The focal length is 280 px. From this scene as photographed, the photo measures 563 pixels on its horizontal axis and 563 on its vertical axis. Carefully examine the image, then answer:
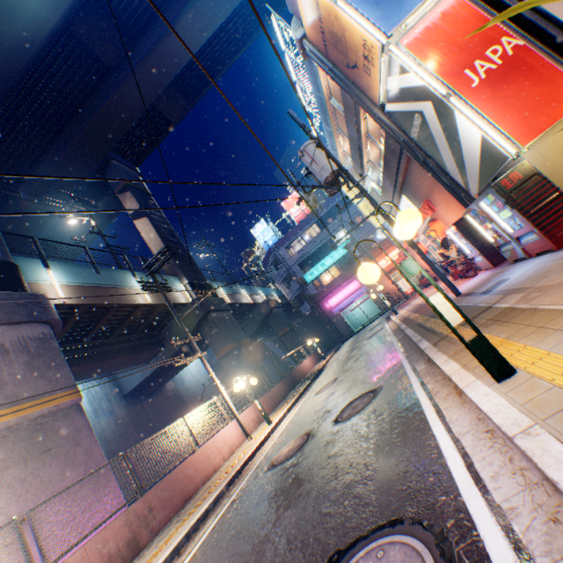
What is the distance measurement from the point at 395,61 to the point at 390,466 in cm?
946

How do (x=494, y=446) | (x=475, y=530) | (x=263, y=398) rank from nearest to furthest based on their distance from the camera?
(x=475, y=530) → (x=494, y=446) → (x=263, y=398)

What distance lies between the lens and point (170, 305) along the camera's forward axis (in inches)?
523

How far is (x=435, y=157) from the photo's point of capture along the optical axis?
9312 millimetres

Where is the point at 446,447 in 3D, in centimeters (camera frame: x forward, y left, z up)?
(311, -182, -183)

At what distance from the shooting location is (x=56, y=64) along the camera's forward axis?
18547mm

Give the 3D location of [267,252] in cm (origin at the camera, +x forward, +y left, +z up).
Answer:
(3981, 193, 417)

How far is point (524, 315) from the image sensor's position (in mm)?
4332

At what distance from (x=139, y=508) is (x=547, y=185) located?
1278cm

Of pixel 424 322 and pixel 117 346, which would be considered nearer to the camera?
pixel 424 322

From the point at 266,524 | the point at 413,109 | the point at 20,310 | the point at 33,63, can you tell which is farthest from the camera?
the point at 33,63

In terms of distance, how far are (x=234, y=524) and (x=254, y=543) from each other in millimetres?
1422

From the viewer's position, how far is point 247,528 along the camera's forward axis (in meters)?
4.66

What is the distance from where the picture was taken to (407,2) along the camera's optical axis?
759cm

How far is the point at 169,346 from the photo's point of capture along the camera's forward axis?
2092 centimetres

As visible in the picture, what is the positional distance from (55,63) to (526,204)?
26870 millimetres

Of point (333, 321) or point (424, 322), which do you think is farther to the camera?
point (333, 321)

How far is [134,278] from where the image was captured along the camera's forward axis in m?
17.5

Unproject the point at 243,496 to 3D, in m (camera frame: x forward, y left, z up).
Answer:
(6.32, 0.86, -4.83)

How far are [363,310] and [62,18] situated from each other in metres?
37.4

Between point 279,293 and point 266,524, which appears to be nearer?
point 266,524

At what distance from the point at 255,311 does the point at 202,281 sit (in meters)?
11.5

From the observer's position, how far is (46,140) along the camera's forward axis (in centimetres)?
2172
